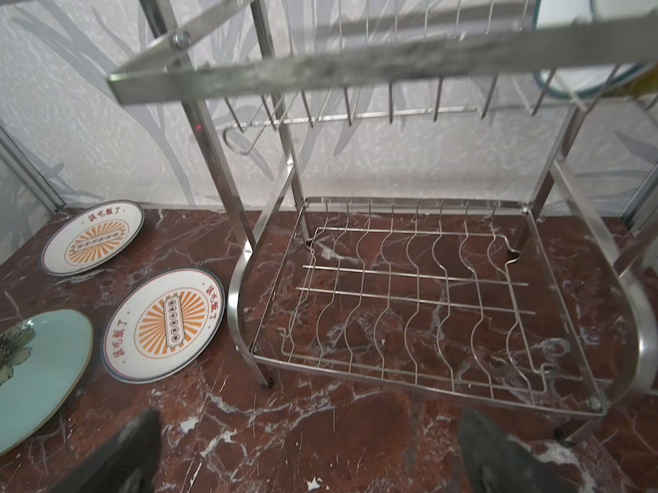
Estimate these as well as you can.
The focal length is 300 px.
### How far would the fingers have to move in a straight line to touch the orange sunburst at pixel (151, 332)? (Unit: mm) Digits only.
417

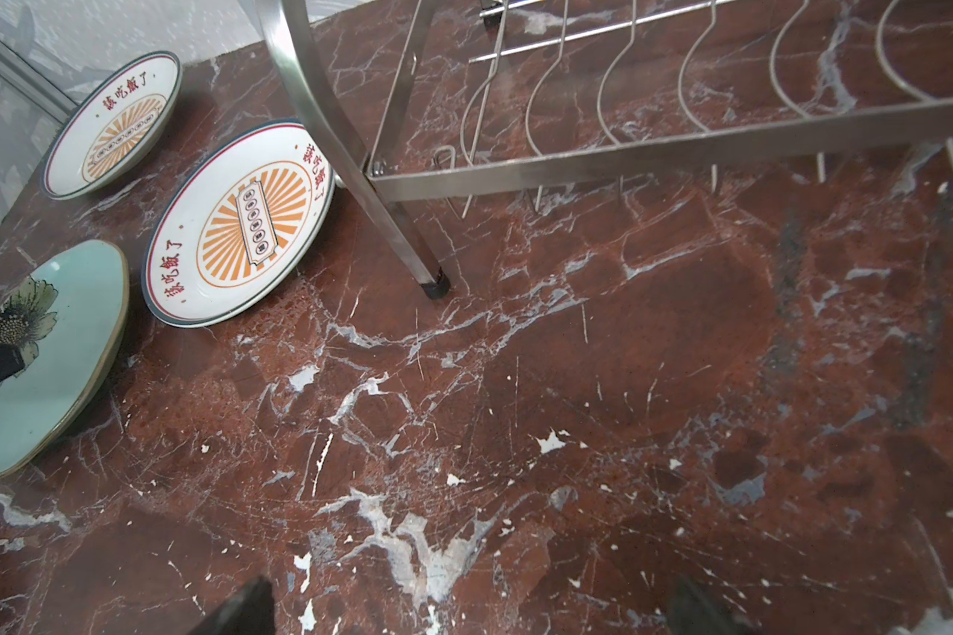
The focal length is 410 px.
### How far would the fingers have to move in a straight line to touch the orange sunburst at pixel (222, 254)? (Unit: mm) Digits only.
323

